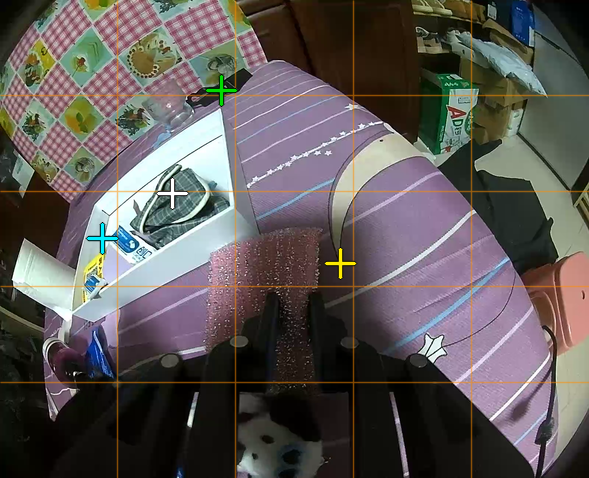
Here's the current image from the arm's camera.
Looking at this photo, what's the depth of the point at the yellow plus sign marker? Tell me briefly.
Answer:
Approximately 14.4 centimetres.
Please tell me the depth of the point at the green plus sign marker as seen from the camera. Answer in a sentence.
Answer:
The camera is 35.2 centimetres from the point at the green plus sign marker.
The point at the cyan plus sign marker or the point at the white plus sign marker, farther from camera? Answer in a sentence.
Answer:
The point at the cyan plus sign marker is further.
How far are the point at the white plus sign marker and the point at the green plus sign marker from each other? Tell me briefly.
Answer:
Roughly 32.9 centimetres.
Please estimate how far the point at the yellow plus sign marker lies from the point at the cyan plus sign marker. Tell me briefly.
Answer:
roughly 35.7 centimetres
